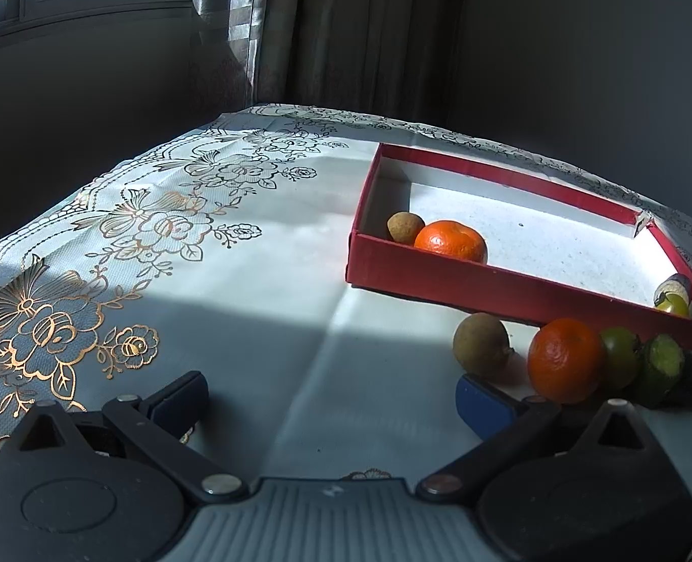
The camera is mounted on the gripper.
> Depth estimate for the pale cloth at 150,249, please. I need it in cm. Tell me briefly.
Around 23.2 centimeters.
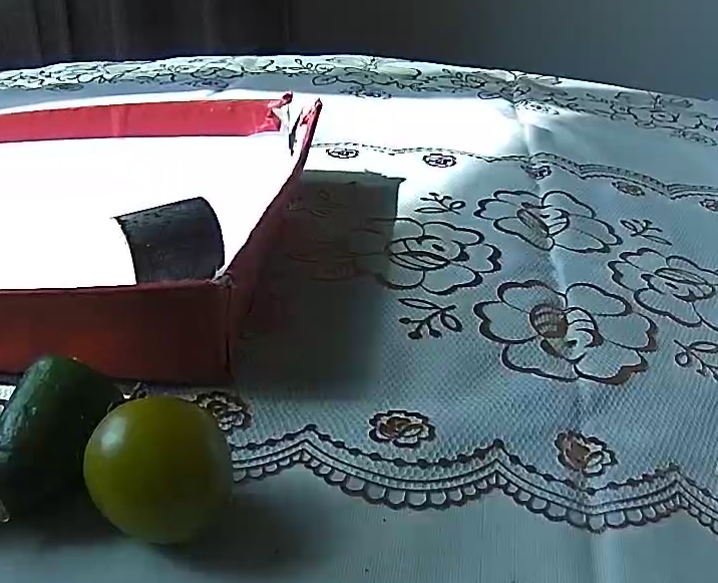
> Depth estimate for the white tabletop at 570,314, please. I need it in cm. Tell me briefly.
Around 27.4 centimeters.
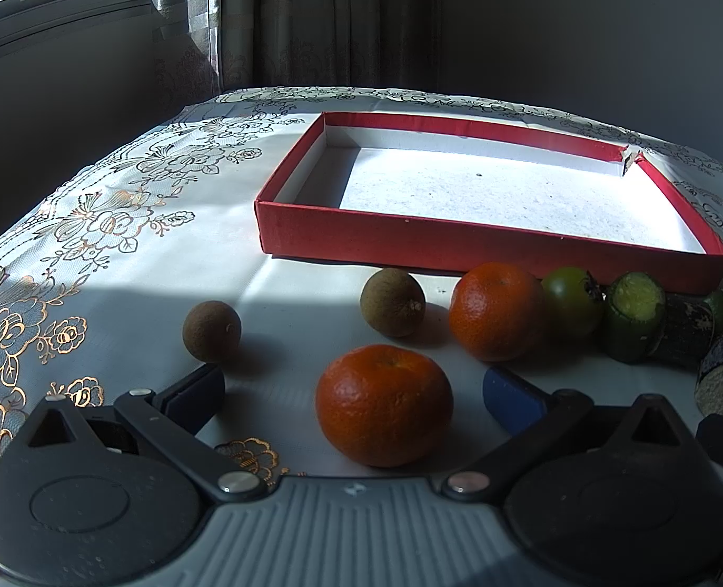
> Depth estimate for the point at 338,75, please. I need it in cm. Tell me briefly.
Around 82.7 centimeters.
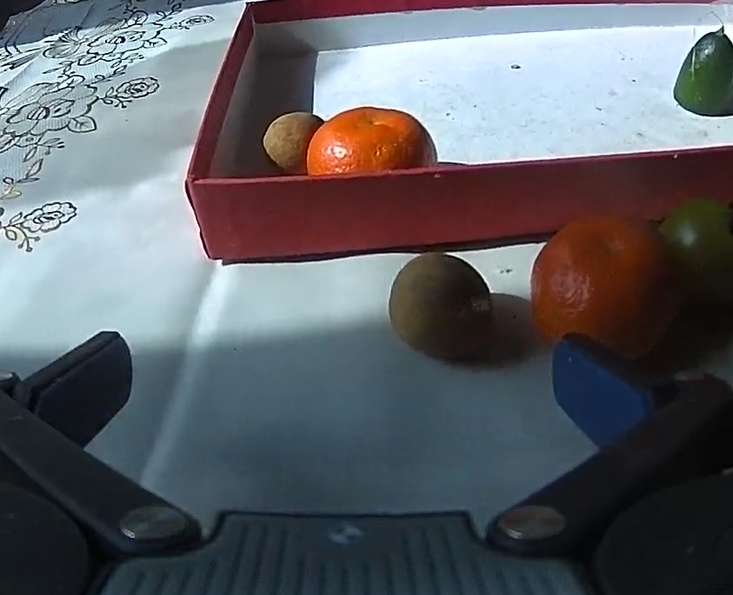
> Depth estimate for the point at 274,148, please. I need it in cm. Tell me briefly.
Around 24.7 centimeters.
